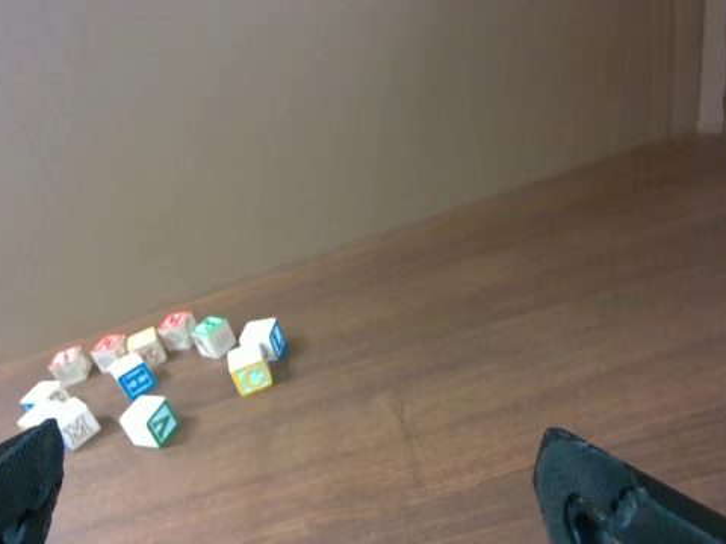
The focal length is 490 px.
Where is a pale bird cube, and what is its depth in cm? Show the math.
Position in the image: (262, 333)
Edge pixels: (246, 325), (285, 347)
Span in the image = √((285 - 246)² + (347 - 325)²) = 45 px
True span ≈ 4.3 cm
Depth = focal length · true span / span in the image = 490 · 4.3 / 45 = 46.8 cm
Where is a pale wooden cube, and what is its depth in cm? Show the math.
Position in the image: (177, 324)
Edge pixels: (176, 312), (176, 349)
Span in the image = 349 - 312 = 37 px
True span ≈ 4.1 cm
Depth = focal length · true span / span in the image = 490 · 4.1 / 37 = 54.3 cm
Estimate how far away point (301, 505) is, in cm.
30.8
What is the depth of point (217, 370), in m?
0.474
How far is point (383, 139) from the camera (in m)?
0.588
